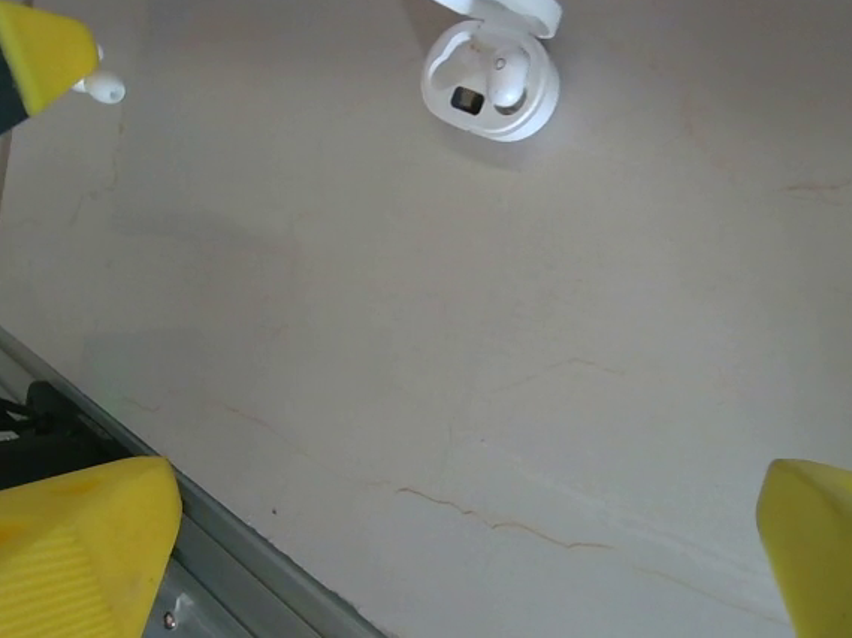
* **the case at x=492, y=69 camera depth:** 214 mm
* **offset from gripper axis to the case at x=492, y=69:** 9 mm right; 45 mm up
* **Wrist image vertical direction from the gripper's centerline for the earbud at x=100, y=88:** up
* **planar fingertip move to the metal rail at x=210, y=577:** 145 mm left; 227 mm down
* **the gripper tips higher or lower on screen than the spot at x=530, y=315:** lower
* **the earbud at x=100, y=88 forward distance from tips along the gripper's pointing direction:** 202 mm
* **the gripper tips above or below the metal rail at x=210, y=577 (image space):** above
